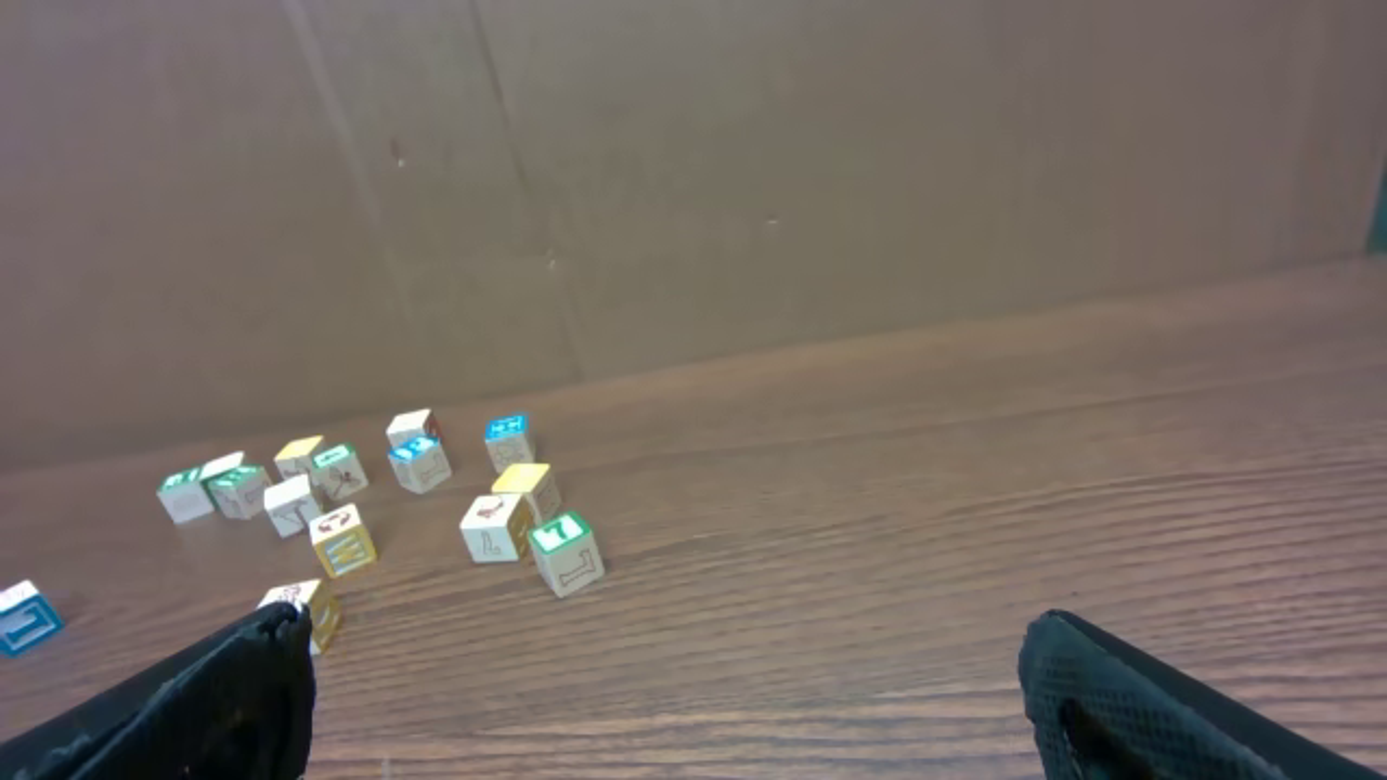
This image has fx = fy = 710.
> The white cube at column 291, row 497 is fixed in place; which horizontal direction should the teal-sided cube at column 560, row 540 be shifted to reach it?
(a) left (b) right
(a)
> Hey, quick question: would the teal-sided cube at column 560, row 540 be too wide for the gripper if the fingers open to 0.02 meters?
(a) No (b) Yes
(b)
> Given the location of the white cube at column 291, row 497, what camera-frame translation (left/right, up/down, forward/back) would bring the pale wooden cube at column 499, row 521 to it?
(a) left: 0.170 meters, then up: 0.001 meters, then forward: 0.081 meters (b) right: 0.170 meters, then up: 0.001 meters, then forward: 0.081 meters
(a)
